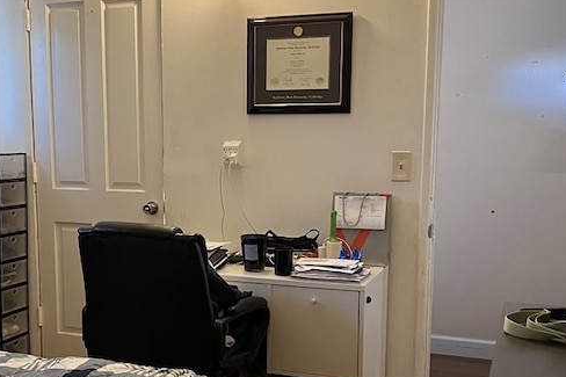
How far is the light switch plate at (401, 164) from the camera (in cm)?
303.3
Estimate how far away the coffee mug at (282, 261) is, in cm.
287.4
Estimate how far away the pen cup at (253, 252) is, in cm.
297.7
